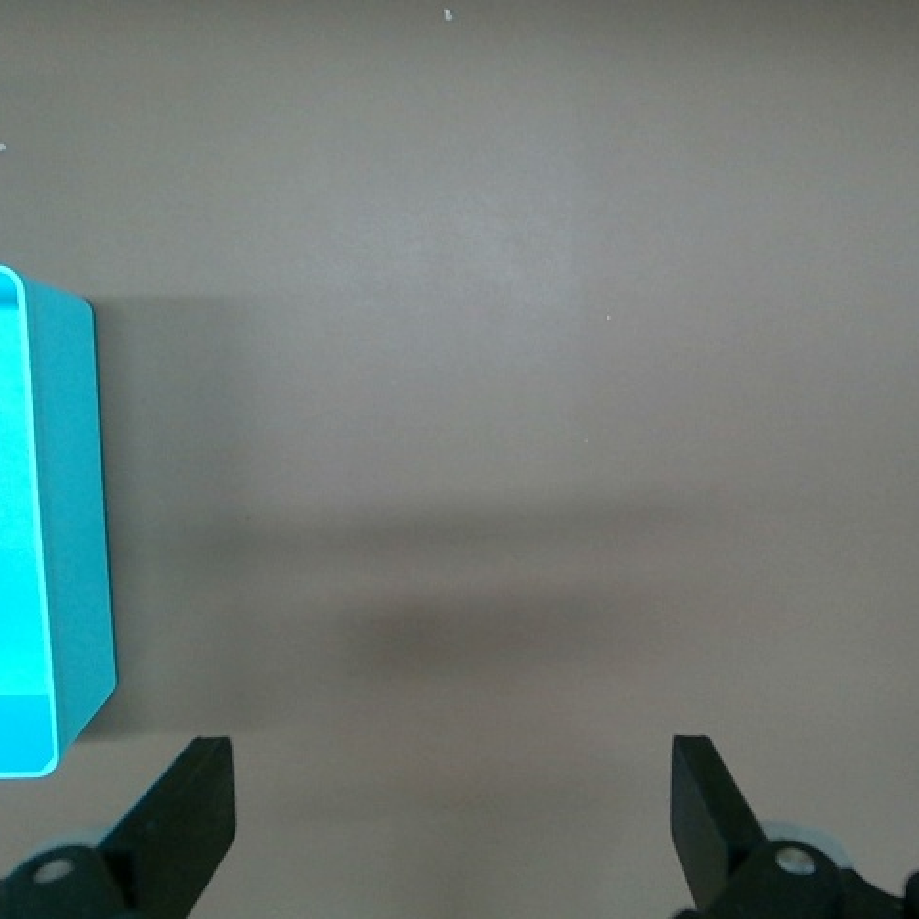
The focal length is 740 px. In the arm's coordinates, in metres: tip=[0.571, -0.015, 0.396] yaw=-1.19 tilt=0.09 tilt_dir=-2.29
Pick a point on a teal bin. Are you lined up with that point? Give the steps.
Teal bin: pixel (71, 498)
Spot straight below the gripper: (467, 466)
Offset right in the image ~ -0.262 m
Offset up in the image ~ -0.006 m
Image right, in the arm's axes = (cos(yaw), sin(yaw)) = (cos(-1.19), sin(-1.19)) = (0.372, -0.928)
Image up, in the arm's axes = (-sin(yaw), cos(yaw)) = (0.928, 0.372)
Move = offset right * image right + offset up * image up = -0.262 * (0.372, -0.928) + (-0.006) * (0.928, 0.372) = (-0.103, 0.241) m
Target = tip + move = (0.571, -0.015) + (-0.103, 0.241) = (0.468, 0.226) m
Distance to move = sqrt((-0.103)**2 + 0.241**2) = 0.262 m
Lined up (within 0.02 m)? 0.262 >= 0.02, so no
